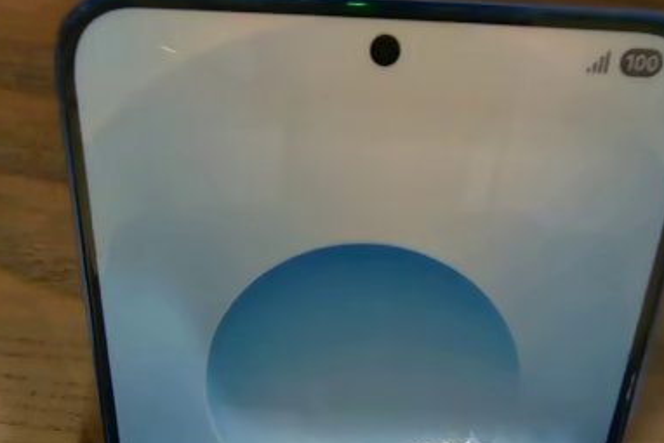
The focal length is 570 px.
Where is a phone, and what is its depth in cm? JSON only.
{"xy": [383, 172], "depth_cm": 6.8}
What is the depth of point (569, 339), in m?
0.076
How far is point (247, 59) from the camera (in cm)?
6.3
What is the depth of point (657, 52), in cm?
6.3
